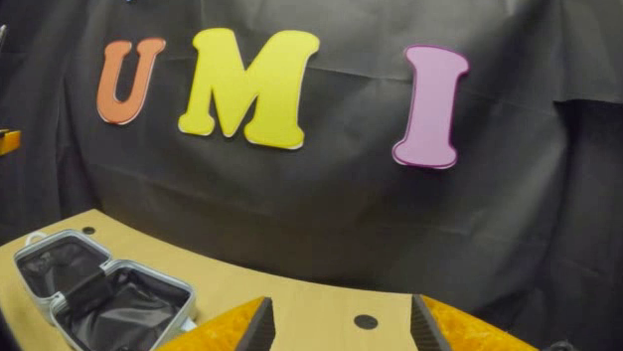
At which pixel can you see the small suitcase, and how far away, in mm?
[106, 290], 505 mm

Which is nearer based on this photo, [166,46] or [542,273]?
[542,273]

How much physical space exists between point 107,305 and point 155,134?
53.9cm

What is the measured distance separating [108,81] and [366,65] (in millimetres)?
830

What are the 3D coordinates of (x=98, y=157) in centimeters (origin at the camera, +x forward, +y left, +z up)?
(88.4, 72.3, 5.7)

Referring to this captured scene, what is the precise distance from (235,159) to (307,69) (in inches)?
11.65

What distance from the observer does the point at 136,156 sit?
83.6cm

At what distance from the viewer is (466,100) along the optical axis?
0.636 m

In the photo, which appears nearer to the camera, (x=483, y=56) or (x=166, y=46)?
(x=483, y=56)

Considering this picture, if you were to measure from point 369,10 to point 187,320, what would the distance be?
0.852 meters

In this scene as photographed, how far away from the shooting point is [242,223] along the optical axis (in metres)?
0.762

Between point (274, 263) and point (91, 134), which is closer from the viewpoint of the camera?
point (274, 263)

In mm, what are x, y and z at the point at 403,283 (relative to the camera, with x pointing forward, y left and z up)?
(704, -218, -303)

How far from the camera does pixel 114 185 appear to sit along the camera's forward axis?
871 mm

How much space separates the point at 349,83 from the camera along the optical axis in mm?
673

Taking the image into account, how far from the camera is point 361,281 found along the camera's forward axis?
2.370ft

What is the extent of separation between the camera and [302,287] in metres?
0.702

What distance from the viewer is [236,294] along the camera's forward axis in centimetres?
63.2
